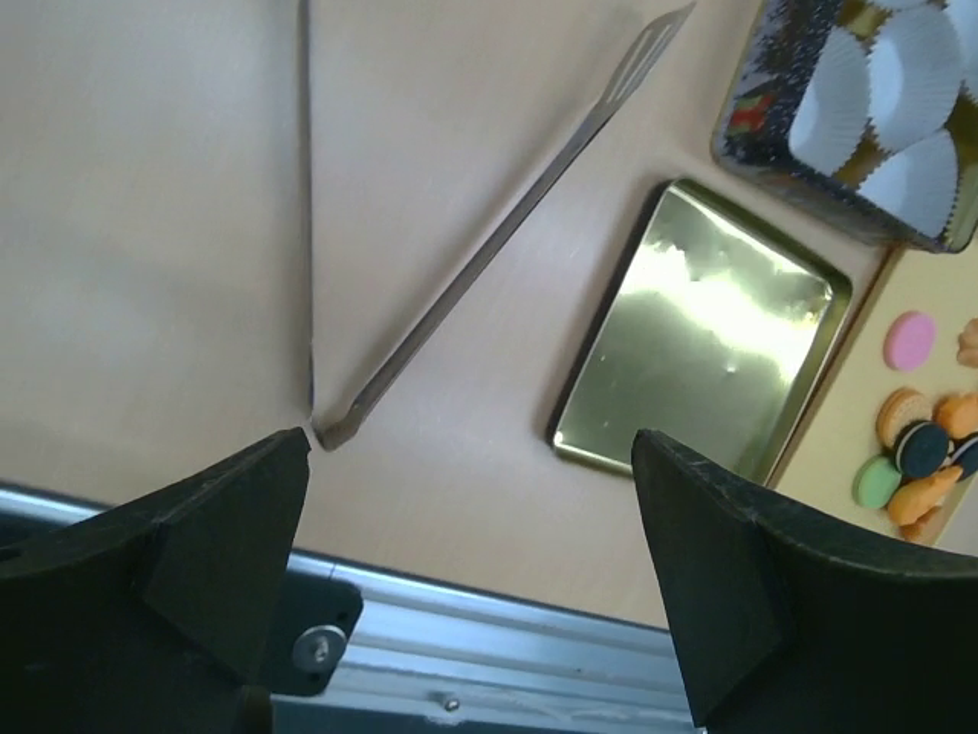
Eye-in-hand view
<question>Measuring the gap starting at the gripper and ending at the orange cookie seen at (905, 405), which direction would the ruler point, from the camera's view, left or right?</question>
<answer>right</answer>
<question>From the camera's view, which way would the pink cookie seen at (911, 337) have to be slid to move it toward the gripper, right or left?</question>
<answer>left</answer>
